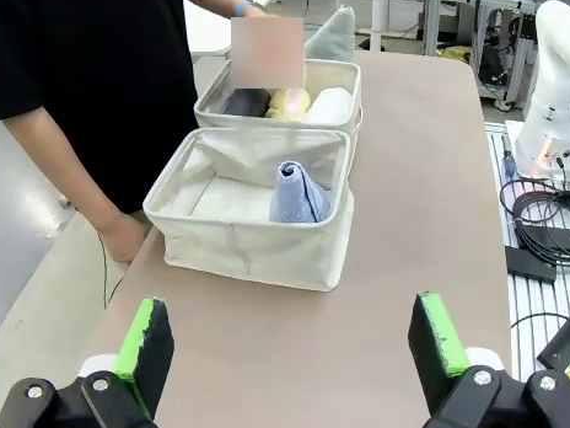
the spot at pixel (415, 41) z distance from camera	120.0 inches.
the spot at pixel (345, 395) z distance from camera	21.0 inches.
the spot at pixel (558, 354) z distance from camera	25.7 inches.
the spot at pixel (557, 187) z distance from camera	37.0 inches.
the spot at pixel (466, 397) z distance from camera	3.6 inches.
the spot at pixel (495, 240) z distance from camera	27.0 inches.
